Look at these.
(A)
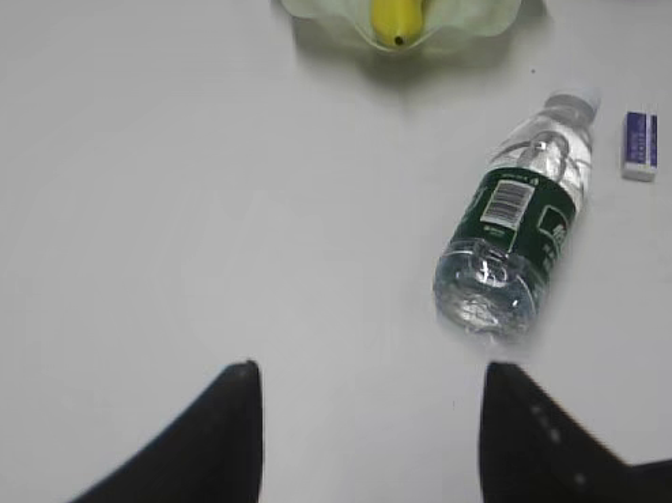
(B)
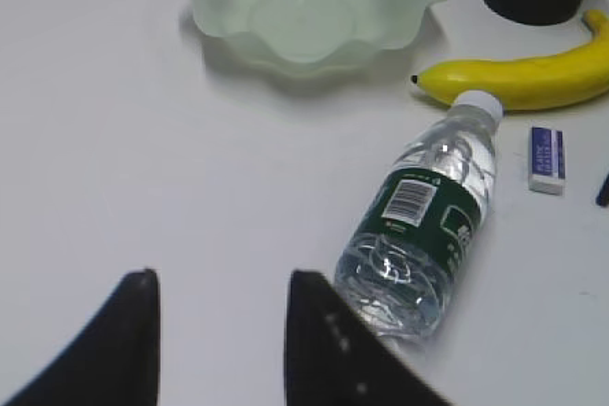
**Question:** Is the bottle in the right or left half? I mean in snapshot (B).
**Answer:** Right

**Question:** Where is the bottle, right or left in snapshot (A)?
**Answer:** Right

